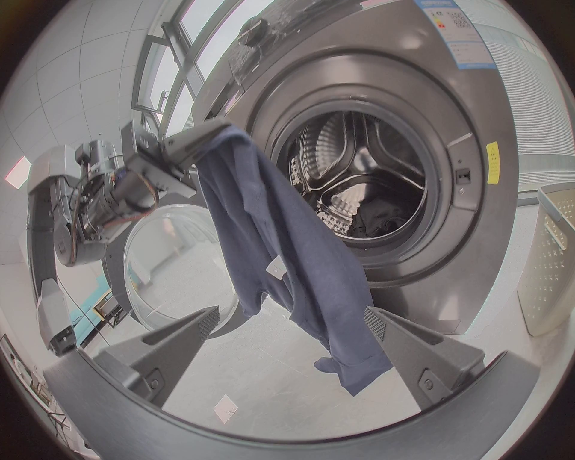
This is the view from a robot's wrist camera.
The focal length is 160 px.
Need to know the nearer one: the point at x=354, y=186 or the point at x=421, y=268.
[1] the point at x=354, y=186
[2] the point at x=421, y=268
[2]
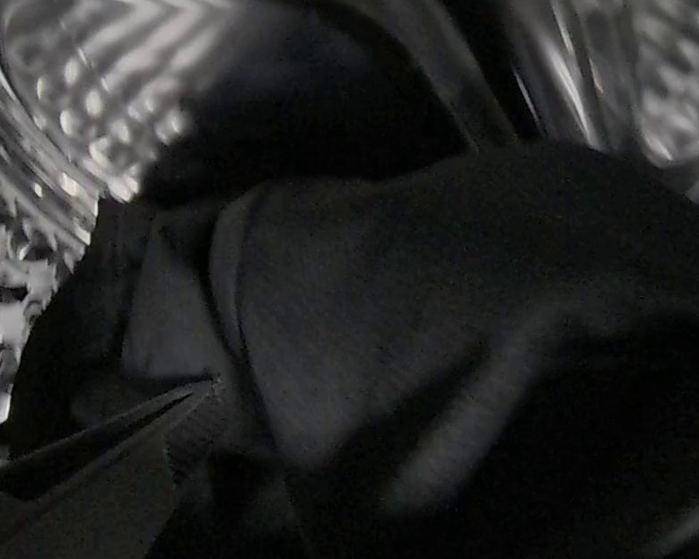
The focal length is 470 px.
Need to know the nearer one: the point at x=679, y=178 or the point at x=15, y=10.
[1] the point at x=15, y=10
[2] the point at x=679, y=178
[1]
